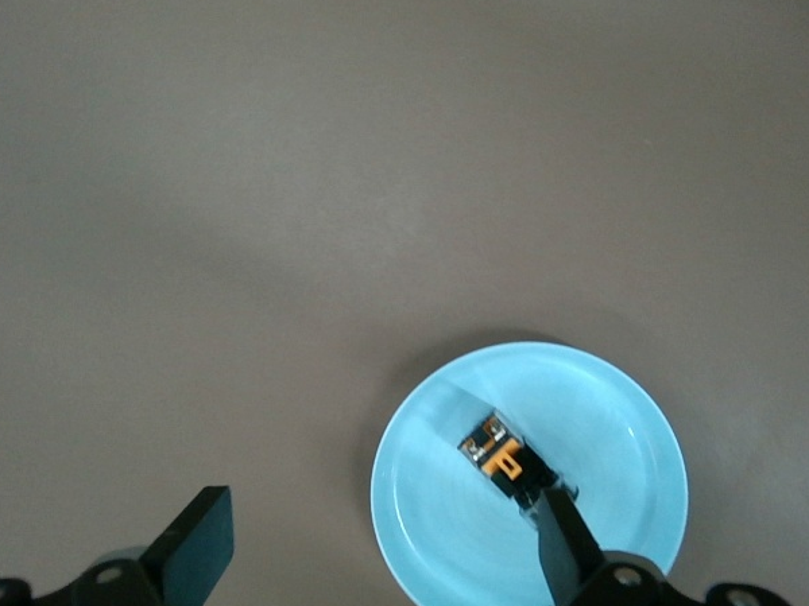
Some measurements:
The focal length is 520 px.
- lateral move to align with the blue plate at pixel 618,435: 5in right
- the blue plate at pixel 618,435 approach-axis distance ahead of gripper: 6in
